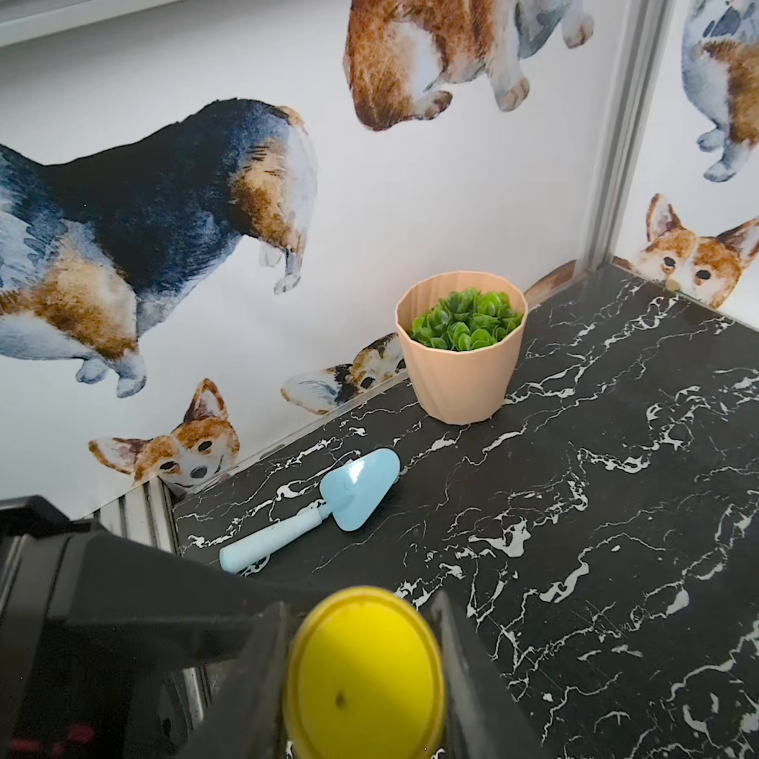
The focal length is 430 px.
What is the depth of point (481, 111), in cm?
46.3
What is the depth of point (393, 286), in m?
0.532
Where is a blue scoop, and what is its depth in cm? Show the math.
Position in the image: (355, 486)
Opposite edges: (256, 562), (399, 460)
Apparent size = √((399 - 256)² + (562 - 460)²) = 176 px
True size ≈ 17.1 cm
Depth = focal length · true size / apparent size = 430 · 17.1 / 176 = 41.8 cm
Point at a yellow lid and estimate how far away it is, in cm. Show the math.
Position in the image: (363, 678)
Opposite edges: (286, 672), (441, 672)
Apparent size = 441 - 286 = 155 px
True size ≈ 2.9 cm
Depth = focal length · true size / apparent size = 430 · 2.9 / 155 = 8.0 cm
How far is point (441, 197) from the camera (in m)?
0.496
